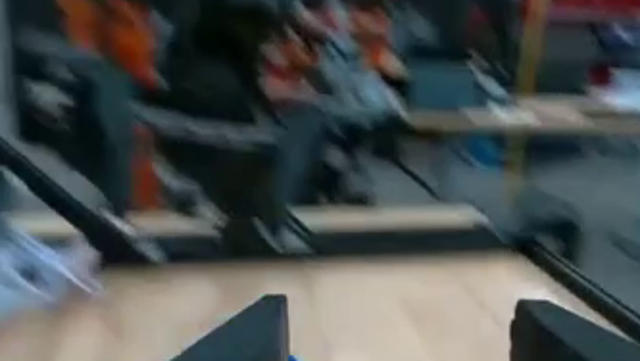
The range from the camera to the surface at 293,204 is 0.326 m.
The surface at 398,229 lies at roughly 0.837 m from the camera.
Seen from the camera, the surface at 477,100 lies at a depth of 2.672 m.
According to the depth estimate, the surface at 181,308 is 0.626 m from the camera.
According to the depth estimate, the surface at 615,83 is 2.908 m from the camera.
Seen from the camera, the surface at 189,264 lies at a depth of 0.734 m.
